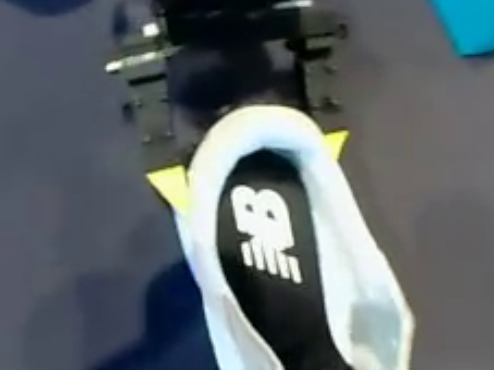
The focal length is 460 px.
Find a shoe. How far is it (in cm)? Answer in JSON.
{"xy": [307, 316], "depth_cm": 26.2}
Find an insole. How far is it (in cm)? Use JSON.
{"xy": [268, 260], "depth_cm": 26.1}
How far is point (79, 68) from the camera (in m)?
0.28
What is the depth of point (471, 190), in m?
0.34
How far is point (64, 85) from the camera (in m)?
0.28
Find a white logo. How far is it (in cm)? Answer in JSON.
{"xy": [260, 212], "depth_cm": 26.0}
